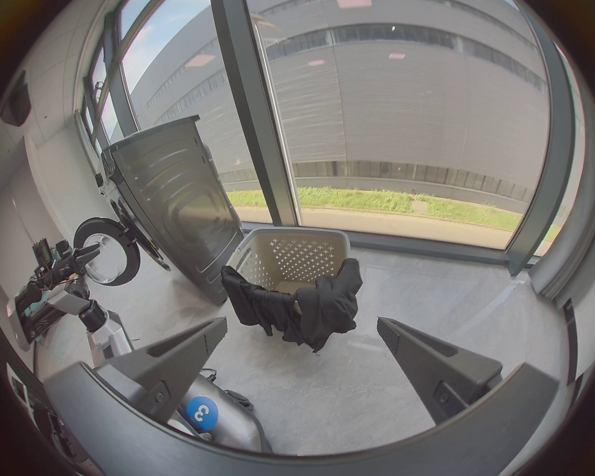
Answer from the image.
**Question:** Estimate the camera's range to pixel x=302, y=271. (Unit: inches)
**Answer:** About 25.5 in.

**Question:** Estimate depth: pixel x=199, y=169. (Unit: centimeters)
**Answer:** About 56.4 cm.

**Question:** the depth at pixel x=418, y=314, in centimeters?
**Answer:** About 54.5 cm.

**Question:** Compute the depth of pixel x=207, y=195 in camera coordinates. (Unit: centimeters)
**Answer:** About 62.5 cm.

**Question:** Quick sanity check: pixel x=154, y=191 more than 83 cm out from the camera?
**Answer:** No.

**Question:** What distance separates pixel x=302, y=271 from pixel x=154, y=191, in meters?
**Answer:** About 0.620 m.

